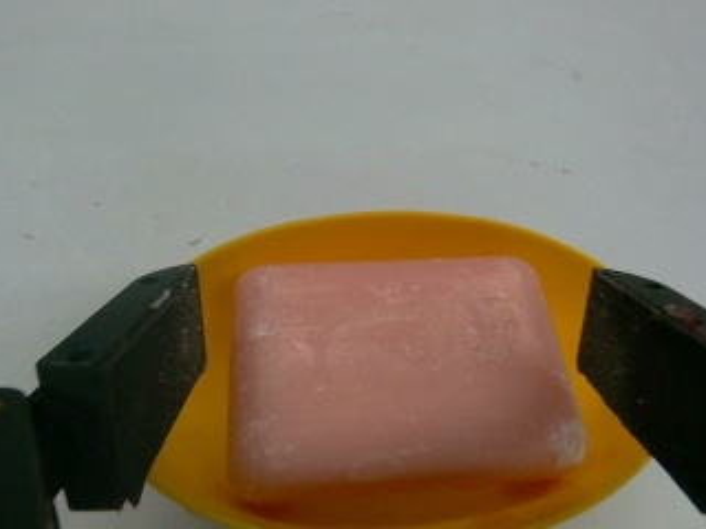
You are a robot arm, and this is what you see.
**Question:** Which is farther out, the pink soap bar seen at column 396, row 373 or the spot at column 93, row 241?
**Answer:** The spot at column 93, row 241 sits farther back.

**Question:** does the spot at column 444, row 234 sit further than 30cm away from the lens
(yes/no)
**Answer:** no

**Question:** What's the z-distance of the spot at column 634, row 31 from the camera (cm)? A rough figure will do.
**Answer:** 27cm, roughly.

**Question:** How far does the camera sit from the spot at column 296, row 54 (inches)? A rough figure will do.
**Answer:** About 10in from the camera.

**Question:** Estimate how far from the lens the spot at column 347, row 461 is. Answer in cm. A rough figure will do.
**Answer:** Roughly 10cm from the viewpoint.

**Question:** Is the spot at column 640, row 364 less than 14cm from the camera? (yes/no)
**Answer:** yes

